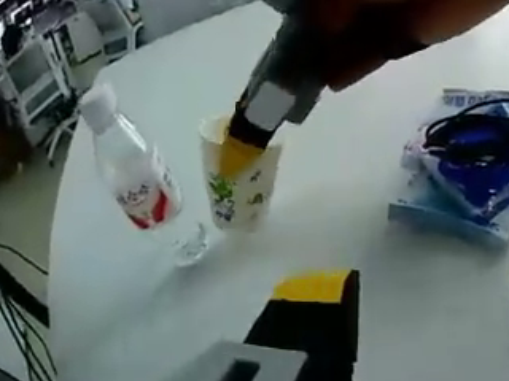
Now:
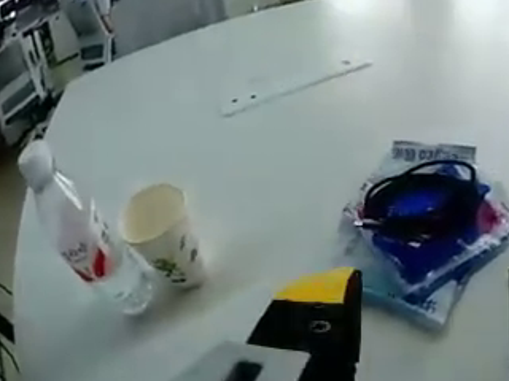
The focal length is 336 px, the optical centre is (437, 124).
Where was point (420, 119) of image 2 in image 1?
[464, 74]
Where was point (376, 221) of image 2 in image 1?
[442, 148]
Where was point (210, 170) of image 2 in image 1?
hidden
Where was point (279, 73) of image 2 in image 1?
hidden
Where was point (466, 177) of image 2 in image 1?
out of view
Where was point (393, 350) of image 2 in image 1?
[461, 270]
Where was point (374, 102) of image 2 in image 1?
[419, 60]
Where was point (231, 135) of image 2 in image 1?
hidden
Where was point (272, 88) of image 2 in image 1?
hidden
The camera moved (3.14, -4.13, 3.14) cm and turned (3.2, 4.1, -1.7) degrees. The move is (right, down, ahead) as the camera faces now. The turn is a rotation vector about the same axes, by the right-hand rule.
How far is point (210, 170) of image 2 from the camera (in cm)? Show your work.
Same point in image 1: hidden, so can't triangulate
Depth by eye ~ 34.9 cm
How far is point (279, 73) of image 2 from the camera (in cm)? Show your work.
Same point in image 1: hidden, so can't triangulate
Depth by eye ~ 58.0 cm
